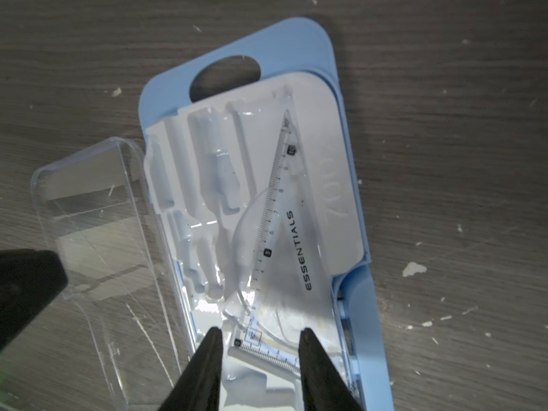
i need the depth for the spot at pixel (38, 133)
(Unit: mm)
158 mm or so.
If I drew a straight line from the spot at pixel (293, 266) to the spot at pixel (382, 306), how long would it be? (Unit: mm)
Looks like 56 mm.
For this photo, is the spot at pixel (326, 22) or the spot at pixel (113, 342) closer to the camera?
The spot at pixel (326, 22), by the look of it.
How far from the camera would you say the spot at pixel (191, 271) is? (Unit: mm)
I'd say 126 mm.
